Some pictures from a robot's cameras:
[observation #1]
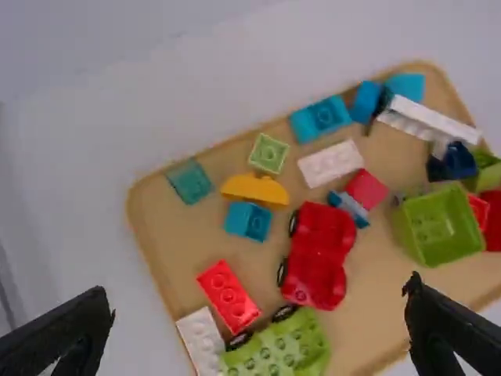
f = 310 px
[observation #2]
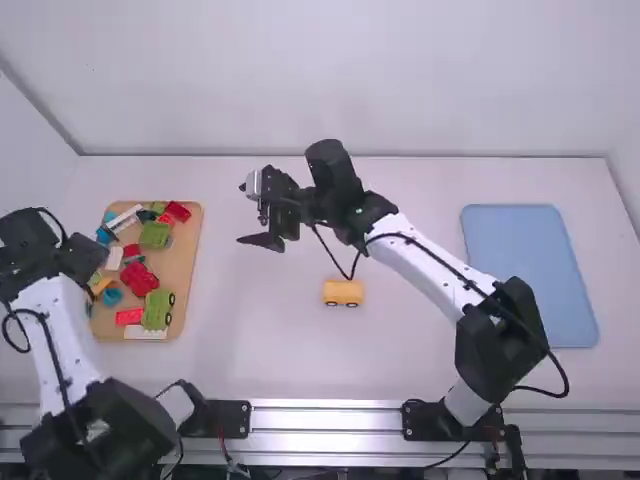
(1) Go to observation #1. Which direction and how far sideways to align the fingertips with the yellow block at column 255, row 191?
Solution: Left: 0.002 m
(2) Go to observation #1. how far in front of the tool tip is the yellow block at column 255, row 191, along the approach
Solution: 0.187 m
